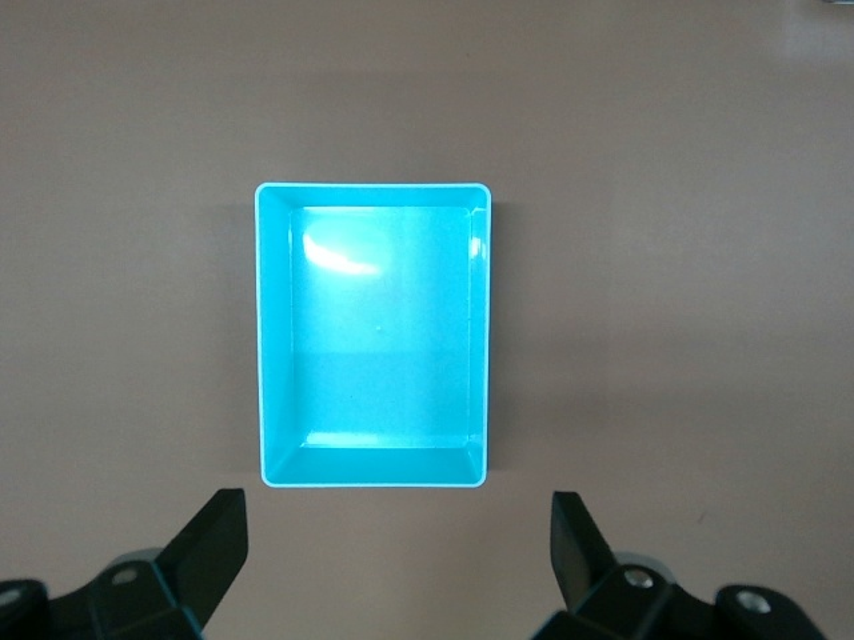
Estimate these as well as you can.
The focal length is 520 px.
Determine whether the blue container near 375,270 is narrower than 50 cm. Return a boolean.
True
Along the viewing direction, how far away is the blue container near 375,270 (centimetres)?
63.4 cm
